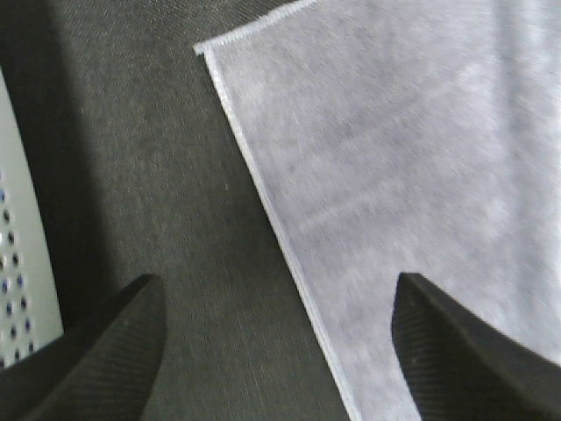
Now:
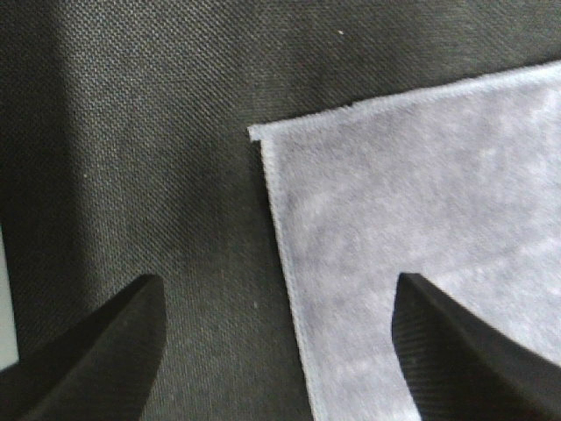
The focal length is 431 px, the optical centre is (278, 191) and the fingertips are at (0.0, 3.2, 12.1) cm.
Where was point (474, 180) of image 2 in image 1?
[375, 49]
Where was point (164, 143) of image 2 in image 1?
[135, 74]
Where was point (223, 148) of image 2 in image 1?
[178, 67]
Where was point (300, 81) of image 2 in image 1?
[226, 6]
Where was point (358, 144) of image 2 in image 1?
[278, 42]
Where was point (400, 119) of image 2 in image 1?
[306, 16]
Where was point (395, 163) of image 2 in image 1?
[311, 50]
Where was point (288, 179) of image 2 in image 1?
[230, 77]
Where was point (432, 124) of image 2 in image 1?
[331, 14]
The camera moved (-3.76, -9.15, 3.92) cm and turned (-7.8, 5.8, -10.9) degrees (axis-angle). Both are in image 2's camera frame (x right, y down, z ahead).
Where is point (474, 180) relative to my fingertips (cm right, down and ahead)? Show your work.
Same point in image 1: (375, 49)
Lens distortion: small
Corrected for the turn = (375, 49) rotated by (7.8, -5.8, 10.9) degrees = (365, 3)
Parallax in y = 3 - 180 = -177 px
Pixels from centre = 3 - 191 = -188 px
Depth = (focal length · move down - pixels from centre · move ahead) / parallax = (431 · (-9.15) - (-188) · 3.92) / (-177) = (-3943.65 - (-736.96)) / (-177) = -3206.69 / (-177) = 18.1 cm
Right of the camera = (x - centre x) · depth / focal length = (474 - 278) · 18.1 / 431 = 8.2 cm
Down from the camera = (y - centre y) · depth / focal length = (180 - 191) · 18.1 / 431 = -0.5 cm
Offset = (right, down, depth) - fingertips = (8.2, -0.5, 18.1) - (0.0, 3.2, 12.1) = (8.2, -3.7, 6.0) cm
If I closed now, would that point be between the fingertips? no
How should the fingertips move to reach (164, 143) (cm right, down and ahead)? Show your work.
Same point in image 1: (135, 74)
Lens distortion: small
Corrected for the turn = (135, 74) rotated by (7.8, -5.8, 10.9) degrees = (109, -30)
Parallax in y = -30 - 143 = -173 px
Pixels from centre = -30 - 191 = -221 px
Depth = (focal length · move down - pixels from centre · move ahead) / parallax = (431 · (-9.15) - (-221) · 3.92) / (-173) = (-3943.65 - (-866.32)) / (-173) = -3077.33 / (-173) = 17.8 cm
Right of the camera = (x - centre x) · depth / focal length = (164 - 278) · 17.8 / 431 = -4.7 cm
Down from the camera = (y - centre y) · depth / focal length = (143 - 191) · 17.8 / 431 = -2.0 cm
Offset = (right, down, depth) - fingertips = (-4.7, -2.0, 17.8) - (0.0, 3.2, 12.1) = (-4.7, -5.2, 5.7) cm
If I closed now, would that point be between the fingertips? no
